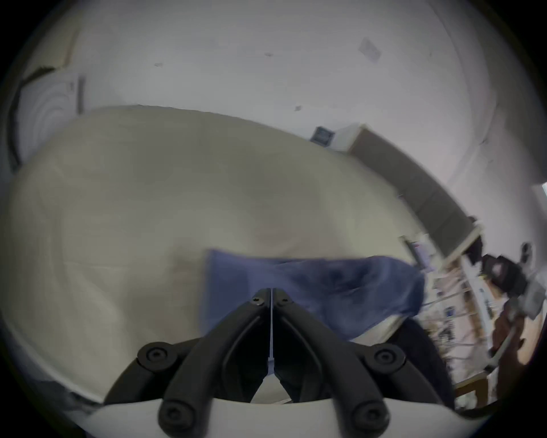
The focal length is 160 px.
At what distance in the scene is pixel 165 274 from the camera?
0.558ft

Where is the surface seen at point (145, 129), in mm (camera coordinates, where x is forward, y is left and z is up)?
(407, 467, 330)

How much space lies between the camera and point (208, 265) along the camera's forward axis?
0.667 feet

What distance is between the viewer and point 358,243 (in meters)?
0.38

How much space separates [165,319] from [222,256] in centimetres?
11.7

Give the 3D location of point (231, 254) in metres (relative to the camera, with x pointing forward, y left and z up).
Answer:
(0.230, 0.063, -0.051)

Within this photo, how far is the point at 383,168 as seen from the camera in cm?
95.4

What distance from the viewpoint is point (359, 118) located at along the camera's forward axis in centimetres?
109.2

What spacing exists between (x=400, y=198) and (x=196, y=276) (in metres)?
1.13

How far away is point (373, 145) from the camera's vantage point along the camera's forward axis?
1019mm

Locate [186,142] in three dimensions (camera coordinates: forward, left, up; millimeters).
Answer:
(426, 274, 245)

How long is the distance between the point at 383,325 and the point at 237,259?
0.31 m

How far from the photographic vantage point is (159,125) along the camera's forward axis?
0.47 metres

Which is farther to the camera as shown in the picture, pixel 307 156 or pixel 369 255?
pixel 307 156

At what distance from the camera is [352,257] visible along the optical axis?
1.077ft

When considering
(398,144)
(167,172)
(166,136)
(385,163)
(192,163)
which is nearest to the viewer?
(167,172)

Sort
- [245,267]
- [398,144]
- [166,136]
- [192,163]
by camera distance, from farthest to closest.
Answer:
[398,144], [166,136], [192,163], [245,267]

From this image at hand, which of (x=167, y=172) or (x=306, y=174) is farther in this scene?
(x=306, y=174)

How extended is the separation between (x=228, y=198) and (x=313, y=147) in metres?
0.84

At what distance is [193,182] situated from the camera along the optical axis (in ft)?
1.01

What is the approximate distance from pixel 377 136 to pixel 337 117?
0.35 meters

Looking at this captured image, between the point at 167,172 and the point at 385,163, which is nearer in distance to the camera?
the point at 167,172

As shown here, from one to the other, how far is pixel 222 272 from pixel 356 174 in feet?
3.01
